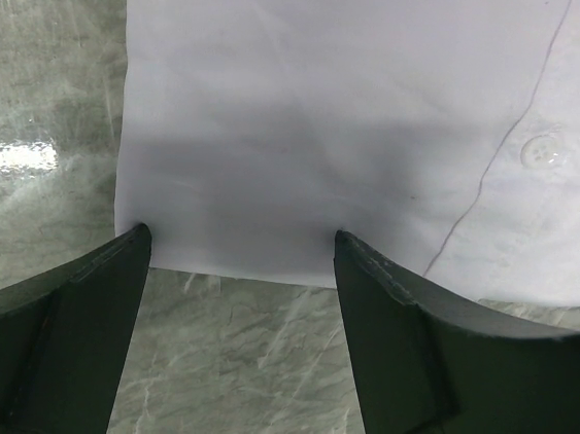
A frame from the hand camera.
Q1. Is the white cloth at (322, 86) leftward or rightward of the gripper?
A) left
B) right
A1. B

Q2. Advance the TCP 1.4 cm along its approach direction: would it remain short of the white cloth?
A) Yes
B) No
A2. A

